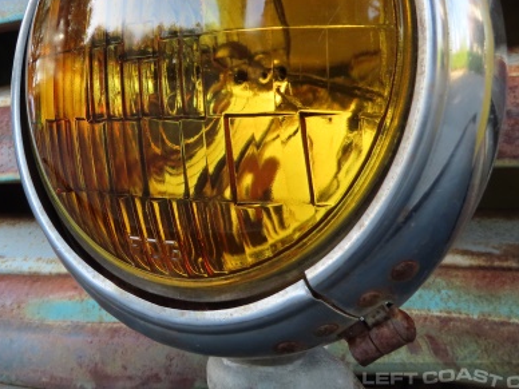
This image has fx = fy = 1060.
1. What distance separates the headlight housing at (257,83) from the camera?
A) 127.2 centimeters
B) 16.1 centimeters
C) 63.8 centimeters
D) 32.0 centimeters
D)
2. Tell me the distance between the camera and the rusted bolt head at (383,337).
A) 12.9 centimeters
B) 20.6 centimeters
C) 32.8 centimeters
C)
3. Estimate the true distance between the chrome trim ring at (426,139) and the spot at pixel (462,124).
1.2 centimeters
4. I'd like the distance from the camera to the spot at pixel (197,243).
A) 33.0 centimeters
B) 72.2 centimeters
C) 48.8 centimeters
A)
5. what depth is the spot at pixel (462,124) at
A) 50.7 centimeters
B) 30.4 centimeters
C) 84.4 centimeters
B)
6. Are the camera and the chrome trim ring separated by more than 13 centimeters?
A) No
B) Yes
B)
